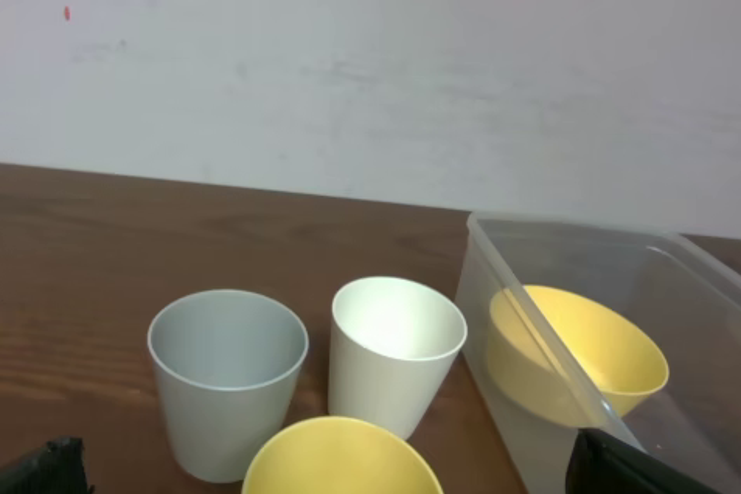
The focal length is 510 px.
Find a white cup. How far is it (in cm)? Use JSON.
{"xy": [398, 328], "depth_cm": 32.2}
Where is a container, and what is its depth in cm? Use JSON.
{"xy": [723, 424], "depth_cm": 34.4}
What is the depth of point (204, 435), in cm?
24.4
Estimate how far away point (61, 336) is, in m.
0.353
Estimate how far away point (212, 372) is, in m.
0.298
